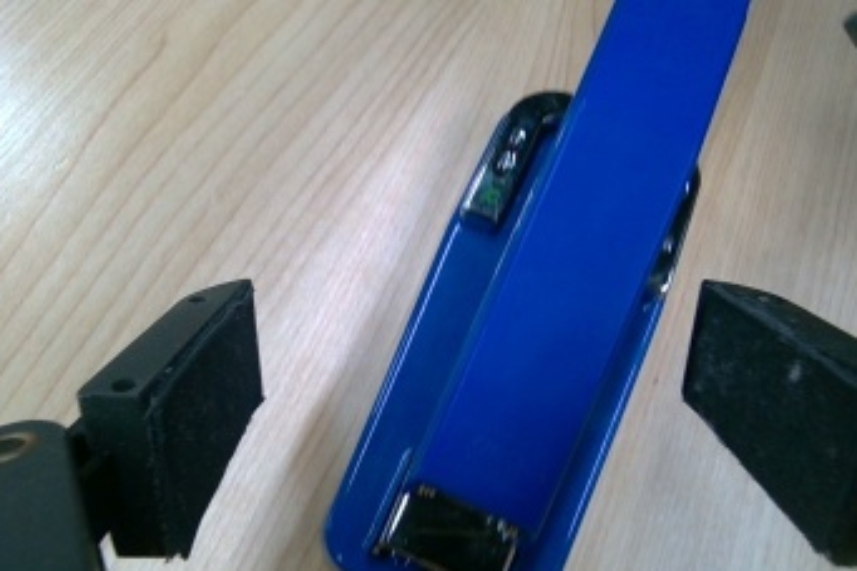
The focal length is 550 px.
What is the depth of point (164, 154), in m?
0.16
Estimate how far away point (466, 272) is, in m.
0.13
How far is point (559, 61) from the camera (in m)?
0.17
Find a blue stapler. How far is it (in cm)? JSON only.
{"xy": [471, 479], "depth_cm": 9.1}
